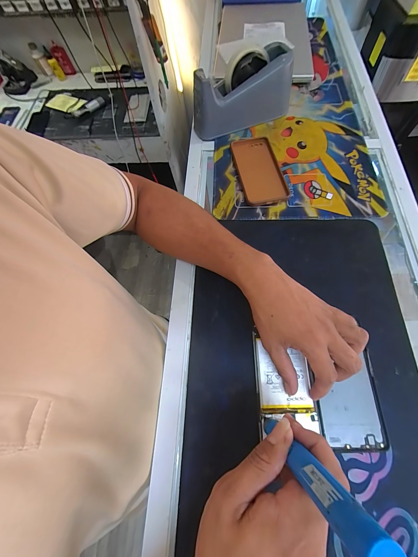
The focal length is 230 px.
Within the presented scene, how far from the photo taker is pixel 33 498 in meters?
0.161

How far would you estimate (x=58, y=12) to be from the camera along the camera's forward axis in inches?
30.58

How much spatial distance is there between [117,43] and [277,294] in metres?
1.136

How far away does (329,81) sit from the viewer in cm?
49.2

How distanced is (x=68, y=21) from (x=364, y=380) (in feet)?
4.545

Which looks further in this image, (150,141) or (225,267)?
(150,141)

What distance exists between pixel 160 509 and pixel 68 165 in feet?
1.259

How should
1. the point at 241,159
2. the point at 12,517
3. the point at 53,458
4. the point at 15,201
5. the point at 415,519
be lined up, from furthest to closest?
the point at 241,159
the point at 415,519
the point at 15,201
the point at 53,458
the point at 12,517

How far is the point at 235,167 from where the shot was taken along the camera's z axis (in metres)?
0.430

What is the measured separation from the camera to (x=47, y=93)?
3.183 feet

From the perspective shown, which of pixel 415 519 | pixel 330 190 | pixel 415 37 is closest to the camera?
pixel 415 519

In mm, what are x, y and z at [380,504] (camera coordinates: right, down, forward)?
(186, 240, 245)

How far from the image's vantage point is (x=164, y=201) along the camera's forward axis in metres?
0.333

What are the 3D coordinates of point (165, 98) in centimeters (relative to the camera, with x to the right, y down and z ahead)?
(-15.2, -67.6, 85.3)

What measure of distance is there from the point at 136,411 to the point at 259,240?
28.9 cm

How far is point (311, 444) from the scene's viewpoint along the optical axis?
0.590 feet

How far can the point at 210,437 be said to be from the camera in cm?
29.1

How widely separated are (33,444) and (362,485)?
318 millimetres

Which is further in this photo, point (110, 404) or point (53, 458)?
point (110, 404)

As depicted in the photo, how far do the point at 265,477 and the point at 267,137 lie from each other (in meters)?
0.514

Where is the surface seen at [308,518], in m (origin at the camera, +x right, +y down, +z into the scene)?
(0.066, 0.152, 0.151)

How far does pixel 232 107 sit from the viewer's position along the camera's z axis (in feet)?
1.407

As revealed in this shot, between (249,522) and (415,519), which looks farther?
(415,519)
